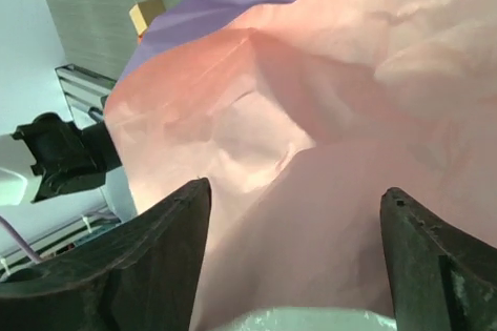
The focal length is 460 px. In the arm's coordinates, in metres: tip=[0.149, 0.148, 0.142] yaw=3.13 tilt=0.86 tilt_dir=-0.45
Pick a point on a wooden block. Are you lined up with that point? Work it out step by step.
Wooden block: pixel (144, 6)
Going straight down, the gripper lands at: (474, 79)
Gap right in the image ~ -0.325 m
Gap up in the image ~ -0.032 m (measured in the arm's xy plane; from this camera angle, the point appears above the landing spot)
Image right, in the arm's axes = (cos(yaw), sin(yaw)) = (cos(3.13), sin(3.13)) = (-1.000, 0.012)
Image up, in the arm's axes = (-sin(yaw), cos(yaw)) = (-0.012, -1.000)
Move = gap right * image right + gap up * image up = -0.325 * (-1.000, 0.012) + (-0.032) * (-0.012, -1.000) = (0.325, 0.028) m
Goal = tip + move = (0.149, 0.148) + (0.325, 0.028) = (0.474, 0.176) m
Length of the move = sqrt(0.325**2 + 0.028**2) = 0.326 m
Lined up (within 0.02 m)? 0.326 >= 0.02, so no
